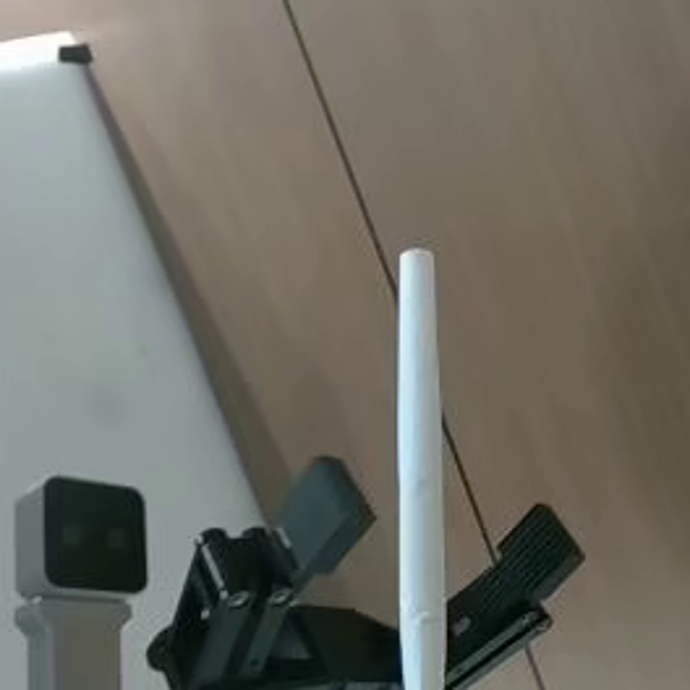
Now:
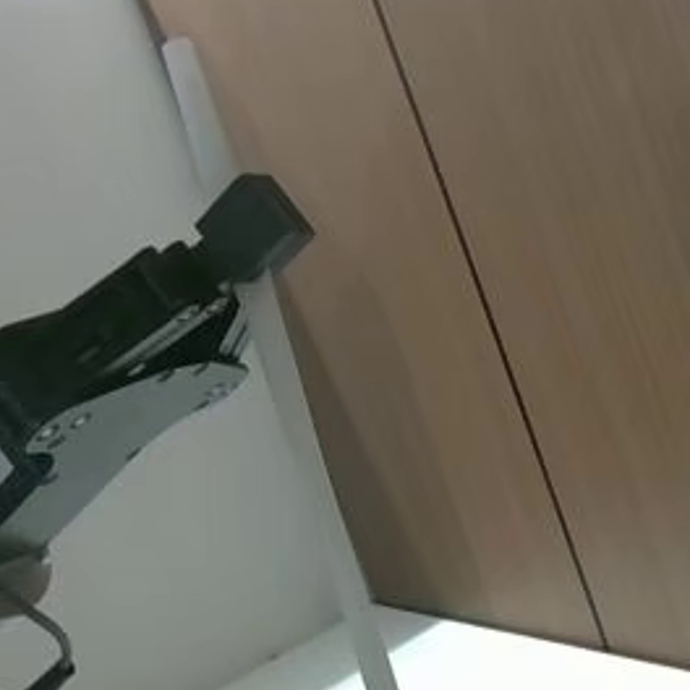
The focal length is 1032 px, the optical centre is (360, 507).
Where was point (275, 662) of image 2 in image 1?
out of view
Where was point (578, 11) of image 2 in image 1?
[521, 138]
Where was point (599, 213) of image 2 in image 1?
[543, 320]
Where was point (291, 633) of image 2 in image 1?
out of view
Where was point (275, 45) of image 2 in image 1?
[233, 154]
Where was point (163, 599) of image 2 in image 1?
hidden
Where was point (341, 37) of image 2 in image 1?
[297, 150]
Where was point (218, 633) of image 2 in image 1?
out of view
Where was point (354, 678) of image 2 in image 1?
out of view
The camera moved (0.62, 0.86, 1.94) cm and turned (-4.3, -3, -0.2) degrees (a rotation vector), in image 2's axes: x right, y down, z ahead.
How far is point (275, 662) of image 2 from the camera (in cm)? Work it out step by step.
In image 1: out of view, so can't triangulate
Estimated depth ~ 92.3 cm
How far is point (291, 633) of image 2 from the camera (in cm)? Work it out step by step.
In image 1: out of view, so can't triangulate
Estimated depth ~ 96.4 cm
